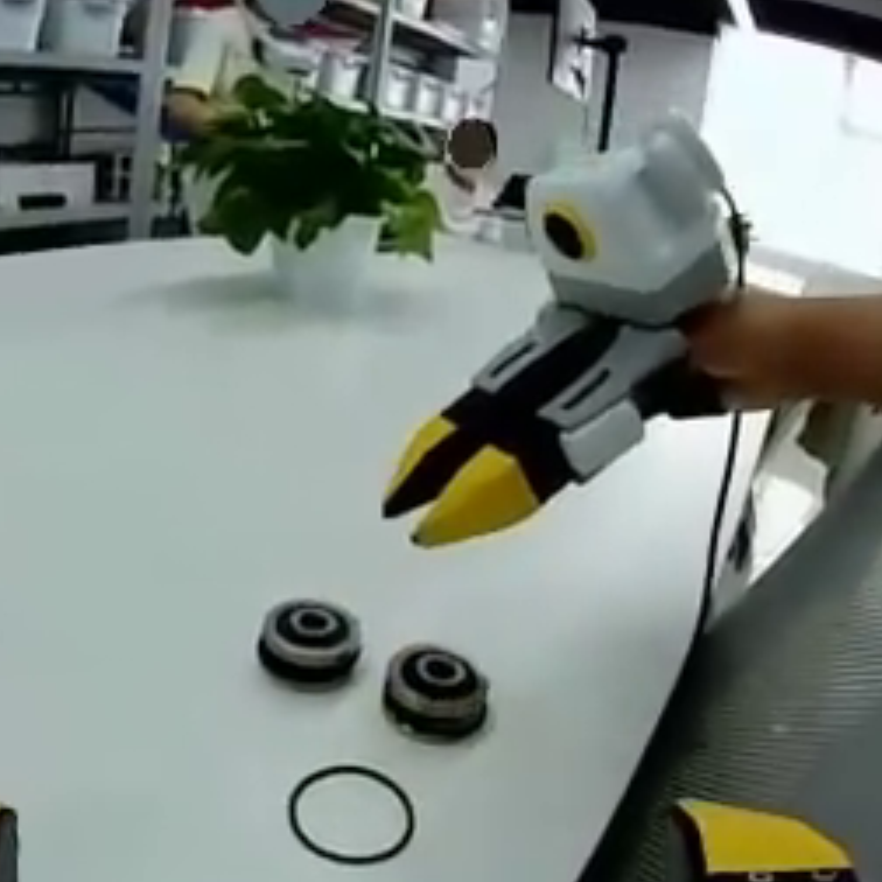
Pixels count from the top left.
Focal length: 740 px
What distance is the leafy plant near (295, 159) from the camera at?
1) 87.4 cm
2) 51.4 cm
1
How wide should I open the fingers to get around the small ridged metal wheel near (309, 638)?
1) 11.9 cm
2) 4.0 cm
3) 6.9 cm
2
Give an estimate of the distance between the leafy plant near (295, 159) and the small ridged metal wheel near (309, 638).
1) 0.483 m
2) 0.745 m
2
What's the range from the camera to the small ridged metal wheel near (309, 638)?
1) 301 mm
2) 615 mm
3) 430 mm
1
